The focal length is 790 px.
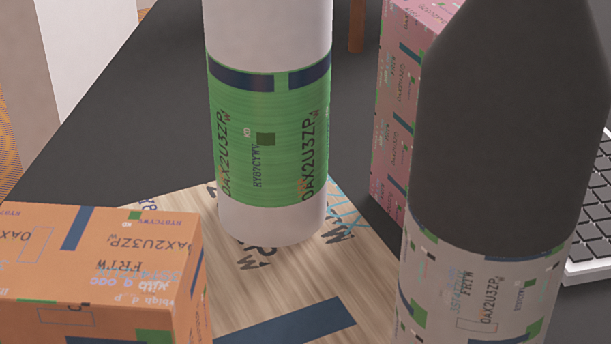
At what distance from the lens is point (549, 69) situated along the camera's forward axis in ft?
1.074

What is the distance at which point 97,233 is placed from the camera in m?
0.353

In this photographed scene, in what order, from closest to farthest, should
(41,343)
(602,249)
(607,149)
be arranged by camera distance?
(41,343) → (602,249) → (607,149)

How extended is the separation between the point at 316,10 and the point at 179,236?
21.2 centimetres

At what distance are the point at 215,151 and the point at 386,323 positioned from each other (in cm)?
17.7

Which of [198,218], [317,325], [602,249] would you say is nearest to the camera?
[198,218]

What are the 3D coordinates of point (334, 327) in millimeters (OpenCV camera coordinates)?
(20, 107, 546)

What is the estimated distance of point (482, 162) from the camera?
13.75 inches

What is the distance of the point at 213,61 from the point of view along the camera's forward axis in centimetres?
53.3

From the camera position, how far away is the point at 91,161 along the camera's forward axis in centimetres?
69.7

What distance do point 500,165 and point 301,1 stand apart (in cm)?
20.0

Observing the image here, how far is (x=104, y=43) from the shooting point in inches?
72.33

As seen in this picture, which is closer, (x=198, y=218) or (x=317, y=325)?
(x=198, y=218)

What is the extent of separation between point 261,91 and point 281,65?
2.4cm

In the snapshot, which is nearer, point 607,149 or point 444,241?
point 444,241

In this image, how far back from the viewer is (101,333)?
1.077ft

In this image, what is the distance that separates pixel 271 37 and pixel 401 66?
0.108m

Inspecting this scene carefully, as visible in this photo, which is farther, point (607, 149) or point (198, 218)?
point (607, 149)

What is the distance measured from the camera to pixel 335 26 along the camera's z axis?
35.75 inches

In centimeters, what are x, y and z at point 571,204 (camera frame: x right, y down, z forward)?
(12.5, 1.5, 37.0)

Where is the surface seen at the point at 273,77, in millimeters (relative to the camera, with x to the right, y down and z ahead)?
(-21, -62, 518)

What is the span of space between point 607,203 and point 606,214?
0.014 meters

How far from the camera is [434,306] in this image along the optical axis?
41.4 centimetres
